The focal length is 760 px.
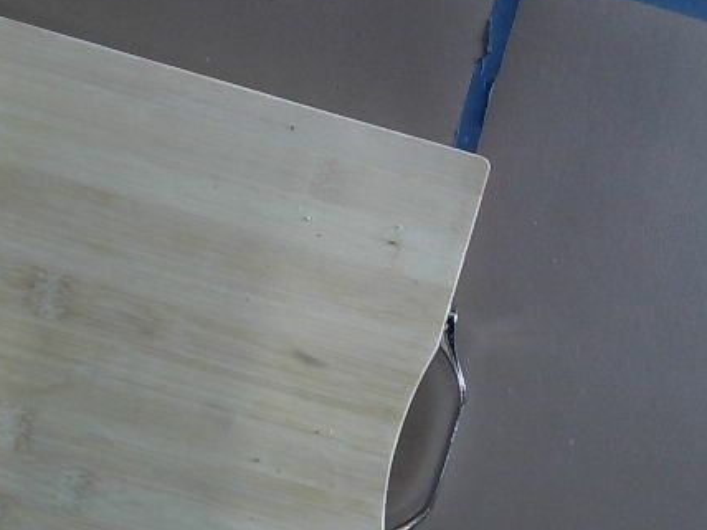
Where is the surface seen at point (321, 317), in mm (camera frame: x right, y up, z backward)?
(-13, -22, -318)

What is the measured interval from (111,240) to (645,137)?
22.8cm

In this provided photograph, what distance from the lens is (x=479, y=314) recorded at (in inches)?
12.94

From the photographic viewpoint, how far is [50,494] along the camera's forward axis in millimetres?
325

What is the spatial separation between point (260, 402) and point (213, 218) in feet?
0.258

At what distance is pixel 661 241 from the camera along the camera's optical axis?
0.326 m

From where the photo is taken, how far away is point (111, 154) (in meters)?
0.312

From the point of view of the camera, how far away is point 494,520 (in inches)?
13.29

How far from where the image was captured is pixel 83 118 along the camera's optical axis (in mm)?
311

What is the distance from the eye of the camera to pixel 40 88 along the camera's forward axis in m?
0.310

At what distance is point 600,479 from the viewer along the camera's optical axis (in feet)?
1.103

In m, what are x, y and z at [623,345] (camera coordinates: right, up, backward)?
(0.117, -0.035, -0.331)

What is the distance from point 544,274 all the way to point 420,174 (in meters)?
0.070

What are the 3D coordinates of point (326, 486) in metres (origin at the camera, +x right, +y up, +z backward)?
(-0.011, -0.093, -0.325)

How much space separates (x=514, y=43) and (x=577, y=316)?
0.392 ft

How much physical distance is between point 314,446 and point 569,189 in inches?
6.03

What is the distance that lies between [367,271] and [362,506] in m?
0.099

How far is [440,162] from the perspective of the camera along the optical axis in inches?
12.34

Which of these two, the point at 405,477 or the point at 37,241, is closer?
the point at 37,241
